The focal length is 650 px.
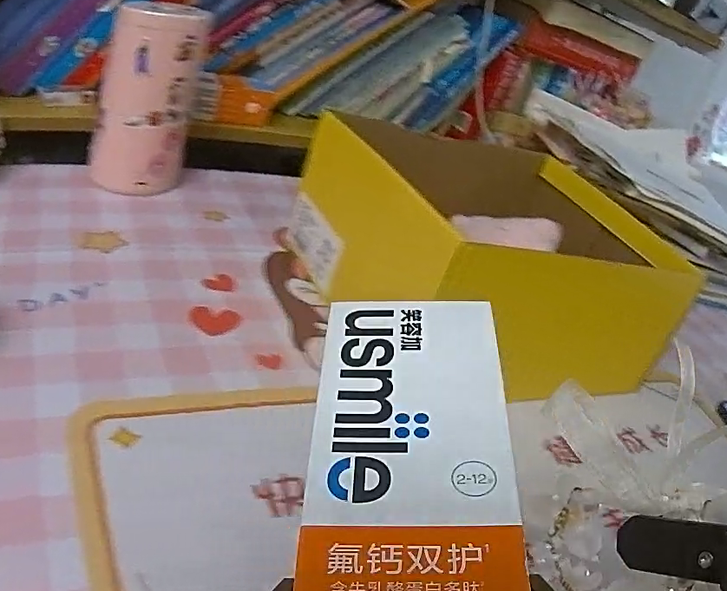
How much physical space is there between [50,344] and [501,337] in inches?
10.71

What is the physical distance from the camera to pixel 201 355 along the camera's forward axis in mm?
384

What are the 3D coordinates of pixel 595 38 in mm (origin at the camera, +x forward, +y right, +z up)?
(816, 308, 372)

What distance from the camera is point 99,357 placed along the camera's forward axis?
14.05 inches

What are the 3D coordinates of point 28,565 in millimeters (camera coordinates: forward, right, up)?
(232, -146, -106)

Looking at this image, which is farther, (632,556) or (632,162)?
(632,162)

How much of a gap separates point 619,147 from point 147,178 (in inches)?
22.72

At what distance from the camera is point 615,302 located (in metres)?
0.415

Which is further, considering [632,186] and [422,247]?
[632,186]

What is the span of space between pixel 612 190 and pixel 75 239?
0.541m

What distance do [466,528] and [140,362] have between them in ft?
0.912

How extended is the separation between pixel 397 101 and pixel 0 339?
1.849 feet

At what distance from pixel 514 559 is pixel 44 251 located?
1.378ft

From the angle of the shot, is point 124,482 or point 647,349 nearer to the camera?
point 124,482

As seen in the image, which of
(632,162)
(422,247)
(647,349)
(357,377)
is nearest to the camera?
(357,377)

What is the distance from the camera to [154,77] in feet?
1.624

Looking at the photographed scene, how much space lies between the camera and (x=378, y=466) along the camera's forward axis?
0.481ft

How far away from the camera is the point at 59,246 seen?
44.8 cm

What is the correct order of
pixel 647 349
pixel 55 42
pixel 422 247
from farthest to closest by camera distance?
1. pixel 55 42
2. pixel 647 349
3. pixel 422 247

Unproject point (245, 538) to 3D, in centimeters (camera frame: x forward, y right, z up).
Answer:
(27.8, -5.5, -10.9)

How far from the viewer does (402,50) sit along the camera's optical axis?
0.738 metres

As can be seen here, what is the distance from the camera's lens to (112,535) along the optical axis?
0.847 feet

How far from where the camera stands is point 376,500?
138 mm
